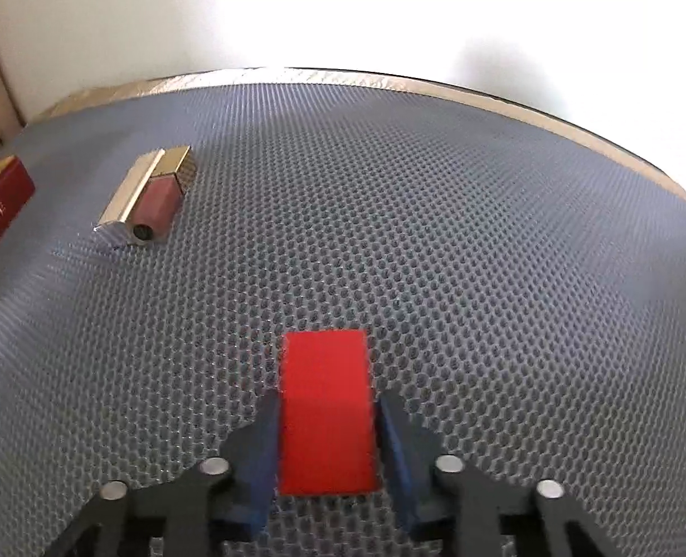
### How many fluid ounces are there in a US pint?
16 US fluid ounces

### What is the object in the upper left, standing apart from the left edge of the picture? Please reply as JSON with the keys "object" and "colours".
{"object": "small item with a cylinder-like part beside a flat-sided part", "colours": ["tan", "dull red"]}

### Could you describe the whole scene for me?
A dark gripper reaches in from the bottom of the view over a grey surface with a dimpled, honeycomb-like texture. A few small objects are on the surface, and a tan edge curves along its far side. Behind that is a pale, brightly lit background.

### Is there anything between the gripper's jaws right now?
Yes, a red rectangular block is between the two dark jaws.

### How far apart, point to point, are the grey honeycomb-patterned mat at (442, 224) and pixel (123, 175)? No need to be exact. Spell it out.
Twenty-eight centimetres

### What distance is there between pixel (305, 322) and the tan strip at (495, 104)? No need to be exact. Spell it out.
Thirty-eight centimetres

### How far is pixel (428, 485) located from pixel (353, 68)? No need to be exact. Spell it out.
Fifty-one centimetres

